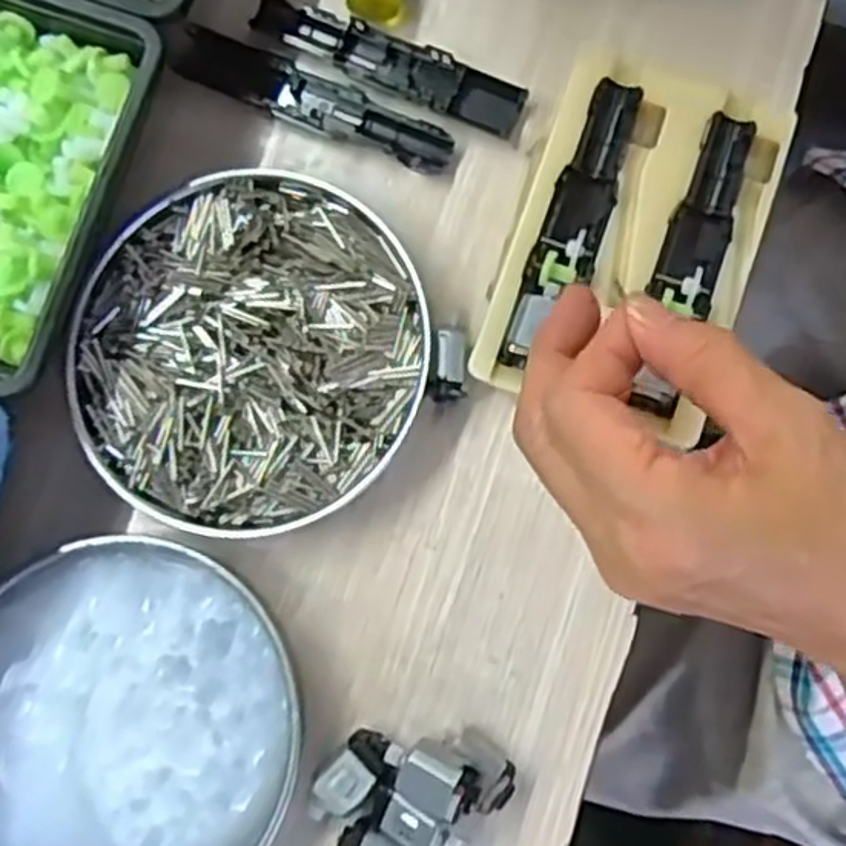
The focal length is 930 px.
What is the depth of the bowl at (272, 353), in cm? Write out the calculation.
Edge pixels: (67, 353), (432, 353)
True size ≈ 14.1 cm
Size in pixels = 432 - 67 = 365 px
Depth = focal length × true size / size in pixels = 930 × 14.1 / 365 = 35.9 cm
